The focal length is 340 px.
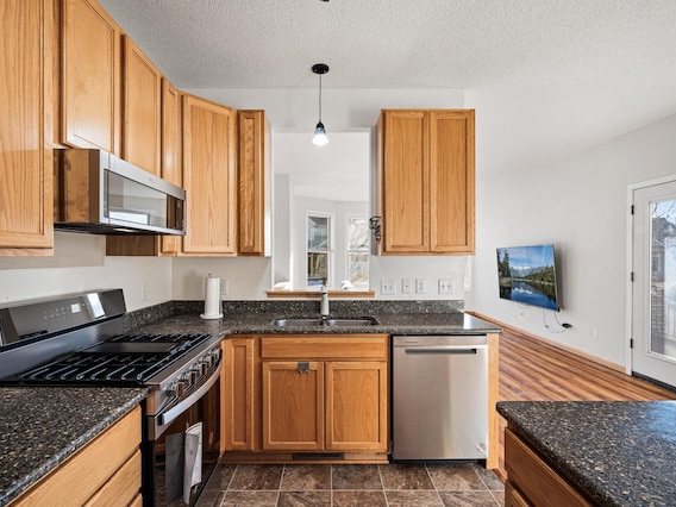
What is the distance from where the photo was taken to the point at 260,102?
104 inches

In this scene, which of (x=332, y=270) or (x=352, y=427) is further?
(x=332, y=270)

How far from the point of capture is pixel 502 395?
132 inches

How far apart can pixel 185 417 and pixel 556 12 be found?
2697 mm

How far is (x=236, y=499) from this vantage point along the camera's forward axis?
6.09 ft

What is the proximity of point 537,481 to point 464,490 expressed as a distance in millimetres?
1346

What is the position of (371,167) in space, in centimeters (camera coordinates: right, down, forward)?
(26, -69, 272)

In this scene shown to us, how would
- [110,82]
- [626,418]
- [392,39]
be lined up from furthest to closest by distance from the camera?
[392,39] → [110,82] → [626,418]

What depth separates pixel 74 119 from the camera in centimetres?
123

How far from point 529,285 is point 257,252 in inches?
189

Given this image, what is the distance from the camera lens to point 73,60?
4.09 ft

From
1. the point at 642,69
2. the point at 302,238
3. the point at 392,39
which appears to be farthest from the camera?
the point at 302,238

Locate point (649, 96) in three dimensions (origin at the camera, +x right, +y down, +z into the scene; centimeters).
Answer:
(261, -132, 299)

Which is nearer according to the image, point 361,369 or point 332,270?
point 361,369

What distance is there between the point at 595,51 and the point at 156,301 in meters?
3.36

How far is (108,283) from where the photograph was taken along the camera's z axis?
189 centimetres

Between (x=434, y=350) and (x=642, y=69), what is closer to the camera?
(x=434, y=350)

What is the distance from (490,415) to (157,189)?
7.53 feet

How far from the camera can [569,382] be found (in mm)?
3775

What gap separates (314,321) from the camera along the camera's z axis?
8.31 feet

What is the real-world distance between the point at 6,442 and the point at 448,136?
259cm

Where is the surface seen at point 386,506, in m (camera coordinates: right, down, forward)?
(0.25, 1.35, 1.83)

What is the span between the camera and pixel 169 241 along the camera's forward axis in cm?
197
